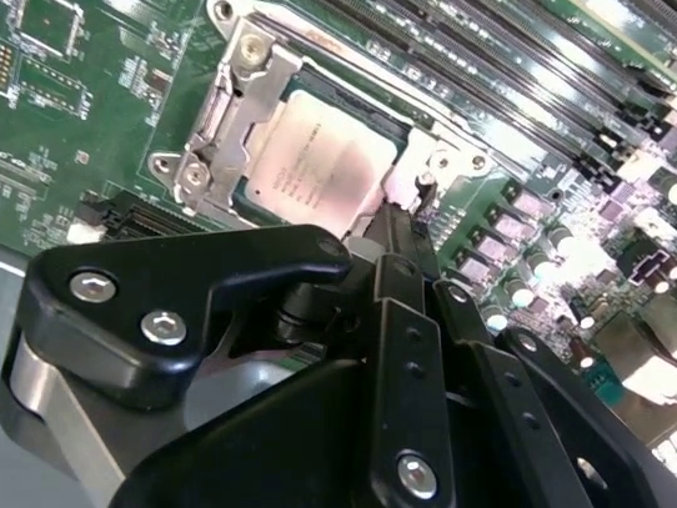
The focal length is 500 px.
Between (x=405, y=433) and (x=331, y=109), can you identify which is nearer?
(x=405, y=433)

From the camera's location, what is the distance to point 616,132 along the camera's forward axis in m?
0.157

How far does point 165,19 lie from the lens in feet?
0.500

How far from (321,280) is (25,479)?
260 millimetres

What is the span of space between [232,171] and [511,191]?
0.097 m

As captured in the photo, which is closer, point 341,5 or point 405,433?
point 405,433

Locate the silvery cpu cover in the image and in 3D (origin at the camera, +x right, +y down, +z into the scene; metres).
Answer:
(239, 95), at (-0.031, -0.050, 0.158)

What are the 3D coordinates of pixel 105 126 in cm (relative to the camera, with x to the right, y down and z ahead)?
(-7.8, -4.3, 17.0)

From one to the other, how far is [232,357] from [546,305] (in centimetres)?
14.4

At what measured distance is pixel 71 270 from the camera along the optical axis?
0.244 feet

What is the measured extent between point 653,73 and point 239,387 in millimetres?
187

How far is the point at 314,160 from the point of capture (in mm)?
163

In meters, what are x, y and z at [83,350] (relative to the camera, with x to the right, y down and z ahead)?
(-0.035, 0.013, 0.068)

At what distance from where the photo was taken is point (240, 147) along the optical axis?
16.3 cm

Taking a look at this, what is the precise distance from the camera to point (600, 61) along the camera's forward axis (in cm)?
15.0

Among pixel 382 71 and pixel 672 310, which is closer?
pixel 382 71

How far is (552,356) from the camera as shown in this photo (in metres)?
0.112

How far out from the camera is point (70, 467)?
0.076 m
